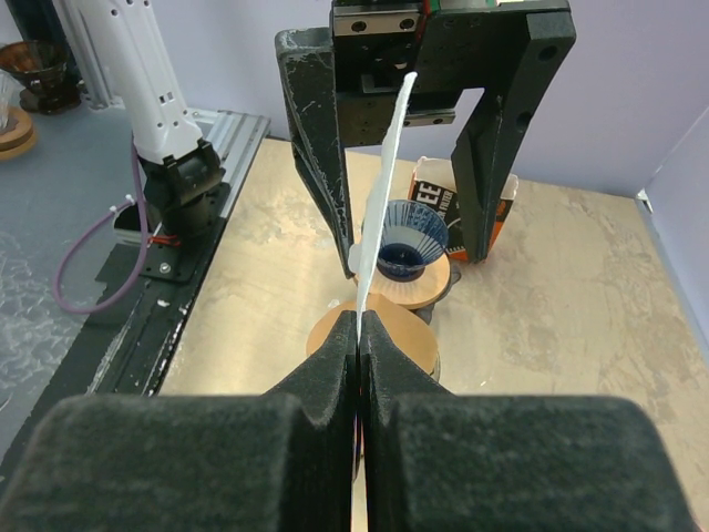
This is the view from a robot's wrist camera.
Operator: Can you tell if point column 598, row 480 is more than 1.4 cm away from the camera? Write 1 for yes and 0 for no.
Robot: 1
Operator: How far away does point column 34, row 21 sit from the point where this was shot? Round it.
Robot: That's 72 cm.
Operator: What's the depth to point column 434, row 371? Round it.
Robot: I'd estimate 35 cm.
